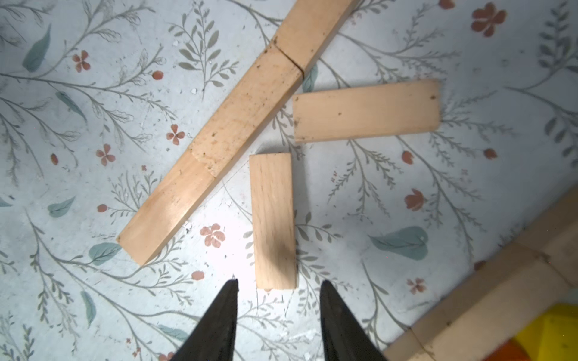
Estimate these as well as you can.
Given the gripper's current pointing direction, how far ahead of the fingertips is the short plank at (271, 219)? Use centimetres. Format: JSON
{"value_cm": 3.3}

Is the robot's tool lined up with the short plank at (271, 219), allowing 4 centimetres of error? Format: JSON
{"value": true}

